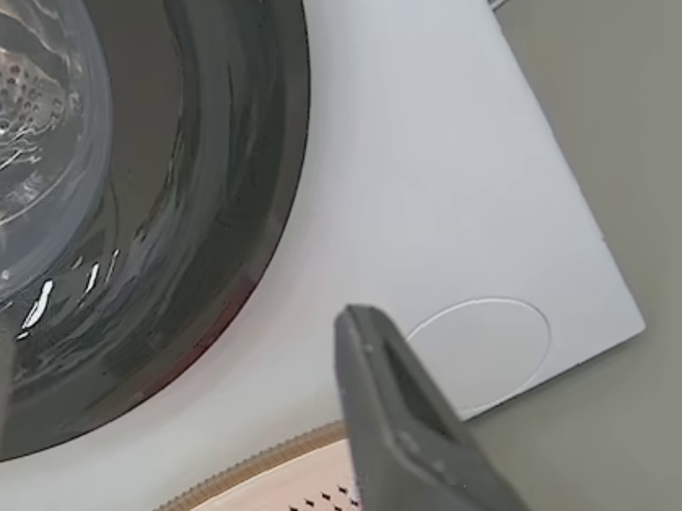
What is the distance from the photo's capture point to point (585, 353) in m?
0.584

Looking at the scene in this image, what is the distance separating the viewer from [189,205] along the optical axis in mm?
401

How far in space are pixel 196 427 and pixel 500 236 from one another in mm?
234

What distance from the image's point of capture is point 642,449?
55.3 cm

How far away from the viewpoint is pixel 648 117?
70.6 cm

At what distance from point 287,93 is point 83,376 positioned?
0.215 meters

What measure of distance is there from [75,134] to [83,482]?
0.925ft

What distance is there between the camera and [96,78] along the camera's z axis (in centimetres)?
36.6

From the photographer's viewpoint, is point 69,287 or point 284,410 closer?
point 69,287

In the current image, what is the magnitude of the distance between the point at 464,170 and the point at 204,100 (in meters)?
0.157

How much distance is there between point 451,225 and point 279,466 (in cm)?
17.5

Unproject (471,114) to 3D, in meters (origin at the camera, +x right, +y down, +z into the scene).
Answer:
(0.066, -0.073, 0.430)

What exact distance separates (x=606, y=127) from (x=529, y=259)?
25.7 cm

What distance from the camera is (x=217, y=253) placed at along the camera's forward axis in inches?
16.53

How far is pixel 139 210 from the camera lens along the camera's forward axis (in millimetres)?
403

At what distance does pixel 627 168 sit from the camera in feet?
2.248

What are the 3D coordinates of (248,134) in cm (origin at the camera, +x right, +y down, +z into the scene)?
(-4.3, -5.8, 37.9)

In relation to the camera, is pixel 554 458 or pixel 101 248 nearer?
pixel 101 248

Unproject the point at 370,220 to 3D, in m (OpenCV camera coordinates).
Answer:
(0.016, -0.019, 0.460)

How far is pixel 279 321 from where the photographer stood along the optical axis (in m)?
0.496
